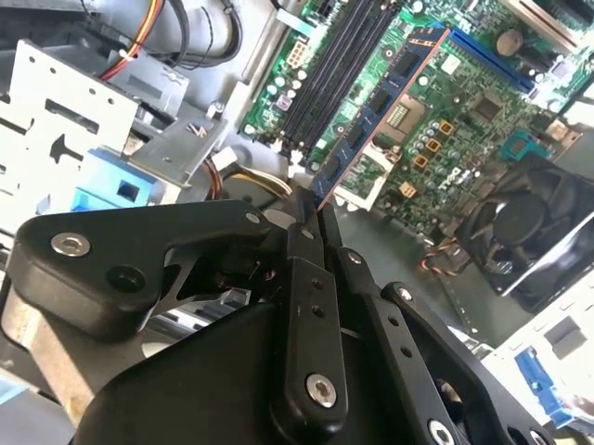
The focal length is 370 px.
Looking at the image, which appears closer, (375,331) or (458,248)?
(375,331)

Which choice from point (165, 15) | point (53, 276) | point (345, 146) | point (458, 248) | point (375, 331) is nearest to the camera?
point (53, 276)

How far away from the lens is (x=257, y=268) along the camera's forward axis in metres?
0.110

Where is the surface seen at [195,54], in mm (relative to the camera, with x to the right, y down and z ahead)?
(-87, -145, 316)

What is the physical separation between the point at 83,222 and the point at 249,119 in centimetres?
28.1

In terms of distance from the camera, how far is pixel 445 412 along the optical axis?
0.069 m

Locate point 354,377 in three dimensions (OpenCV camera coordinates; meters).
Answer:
(0.012, 0.033, 0.077)

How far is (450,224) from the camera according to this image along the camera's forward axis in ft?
1.194

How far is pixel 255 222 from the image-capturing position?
0.110 meters

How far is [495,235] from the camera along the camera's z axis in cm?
29.2

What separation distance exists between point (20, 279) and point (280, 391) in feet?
0.164

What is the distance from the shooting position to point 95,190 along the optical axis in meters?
0.207

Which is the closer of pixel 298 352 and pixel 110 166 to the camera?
pixel 298 352

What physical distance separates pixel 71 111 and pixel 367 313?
0.193 meters

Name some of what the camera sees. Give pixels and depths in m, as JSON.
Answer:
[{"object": "ram", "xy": [375, 116], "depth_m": 0.145}, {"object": "fan", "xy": [534, 228], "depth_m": 0.261}]

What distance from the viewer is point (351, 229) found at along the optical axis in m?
0.323

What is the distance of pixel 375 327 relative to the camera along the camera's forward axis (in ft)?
0.279

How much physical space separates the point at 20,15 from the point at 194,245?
8.95 inches
